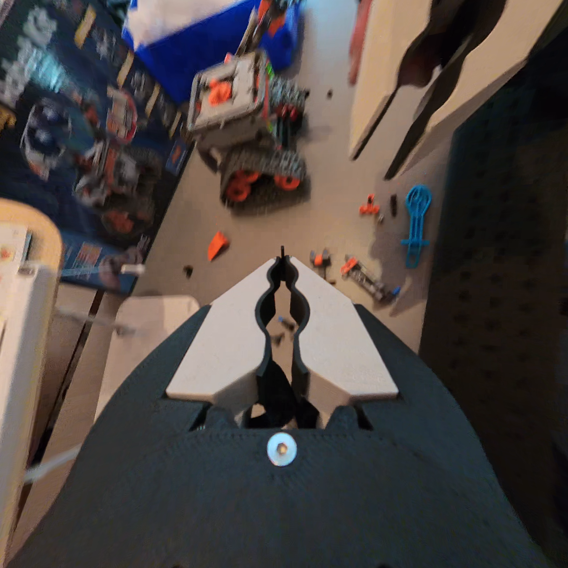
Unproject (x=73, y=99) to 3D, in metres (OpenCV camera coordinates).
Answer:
(-0.249, -0.218, 0.282)

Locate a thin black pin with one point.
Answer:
(282, 251)

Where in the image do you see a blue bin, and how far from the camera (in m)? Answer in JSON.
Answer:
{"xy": [196, 52], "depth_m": 0.385}

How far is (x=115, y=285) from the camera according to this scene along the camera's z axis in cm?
37.7

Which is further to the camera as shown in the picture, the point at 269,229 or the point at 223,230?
the point at 223,230

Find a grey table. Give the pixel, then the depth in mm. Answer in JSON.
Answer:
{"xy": [335, 190], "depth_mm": 323}

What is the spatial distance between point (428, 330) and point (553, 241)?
0.133 meters

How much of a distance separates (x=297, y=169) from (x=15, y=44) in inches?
12.07

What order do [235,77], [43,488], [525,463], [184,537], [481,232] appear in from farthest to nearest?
[43,488], [235,77], [481,232], [525,463], [184,537]

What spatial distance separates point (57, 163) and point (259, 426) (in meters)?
0.404

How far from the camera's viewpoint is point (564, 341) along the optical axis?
0.207 metres

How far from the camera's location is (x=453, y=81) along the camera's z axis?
0.102 meters

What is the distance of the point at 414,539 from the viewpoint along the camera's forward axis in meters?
0.038

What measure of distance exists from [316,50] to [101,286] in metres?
0.509

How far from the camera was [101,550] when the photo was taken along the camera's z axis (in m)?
0.038

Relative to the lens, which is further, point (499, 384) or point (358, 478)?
point (499, 384)

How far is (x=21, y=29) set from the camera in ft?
0.780

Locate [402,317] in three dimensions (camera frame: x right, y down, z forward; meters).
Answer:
(0.130, 0.037, 0.261)

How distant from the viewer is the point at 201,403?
2.44 inches

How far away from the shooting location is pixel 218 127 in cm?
26.7

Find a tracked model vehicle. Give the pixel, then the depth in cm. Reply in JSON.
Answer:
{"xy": [252, 129], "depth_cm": 26.9}
